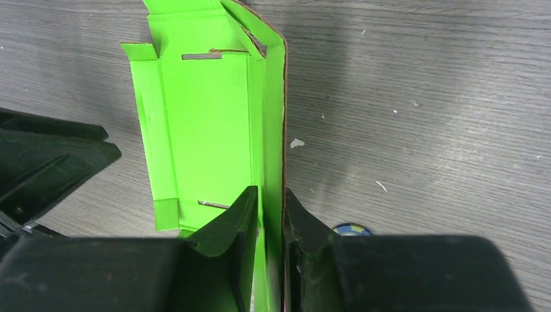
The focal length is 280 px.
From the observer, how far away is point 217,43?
0.634 feet

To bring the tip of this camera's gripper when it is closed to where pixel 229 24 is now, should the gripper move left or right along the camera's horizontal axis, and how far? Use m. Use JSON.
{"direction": "left", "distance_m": 0.026}

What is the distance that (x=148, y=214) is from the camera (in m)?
0.283

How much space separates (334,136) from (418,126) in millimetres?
51

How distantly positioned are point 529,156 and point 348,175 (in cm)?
10.0

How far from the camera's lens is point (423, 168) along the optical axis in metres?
0.177

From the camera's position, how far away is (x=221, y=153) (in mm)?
223

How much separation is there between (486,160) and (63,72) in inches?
13.67

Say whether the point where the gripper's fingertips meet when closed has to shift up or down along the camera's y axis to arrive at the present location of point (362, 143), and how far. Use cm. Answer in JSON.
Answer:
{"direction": "up", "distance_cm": 2.9}

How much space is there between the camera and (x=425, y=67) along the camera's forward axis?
160 mm

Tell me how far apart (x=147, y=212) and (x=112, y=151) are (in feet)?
0.292

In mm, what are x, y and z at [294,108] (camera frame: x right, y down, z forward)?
(16, -35, 194)

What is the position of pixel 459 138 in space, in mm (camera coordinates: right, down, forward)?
(111, -12, 165)

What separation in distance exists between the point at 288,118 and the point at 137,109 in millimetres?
138

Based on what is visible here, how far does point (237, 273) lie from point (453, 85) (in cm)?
15.8

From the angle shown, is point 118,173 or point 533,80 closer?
point 533,80

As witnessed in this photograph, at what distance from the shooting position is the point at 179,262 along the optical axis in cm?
3.8

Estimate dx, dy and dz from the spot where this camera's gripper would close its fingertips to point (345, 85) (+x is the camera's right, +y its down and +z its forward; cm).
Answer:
(4.9, -6.5, 2.8)

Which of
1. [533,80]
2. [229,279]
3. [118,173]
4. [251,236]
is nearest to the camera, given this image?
[229,279]

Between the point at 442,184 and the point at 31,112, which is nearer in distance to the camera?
the point at 442,184

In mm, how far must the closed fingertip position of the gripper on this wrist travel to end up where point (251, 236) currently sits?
39

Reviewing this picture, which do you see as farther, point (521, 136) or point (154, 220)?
point (154, 220)

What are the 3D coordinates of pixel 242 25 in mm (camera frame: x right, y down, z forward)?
(-19, -85, 178)

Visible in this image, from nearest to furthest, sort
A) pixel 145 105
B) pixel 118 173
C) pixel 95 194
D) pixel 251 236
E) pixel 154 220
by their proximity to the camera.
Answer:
pixel 251 236
pixel 145 105
pixel 154 220
pixel 118 173
pixel 95 194

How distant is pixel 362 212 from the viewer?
0.661 feet

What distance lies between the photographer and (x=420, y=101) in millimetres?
166

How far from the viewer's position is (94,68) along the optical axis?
0.808 ft
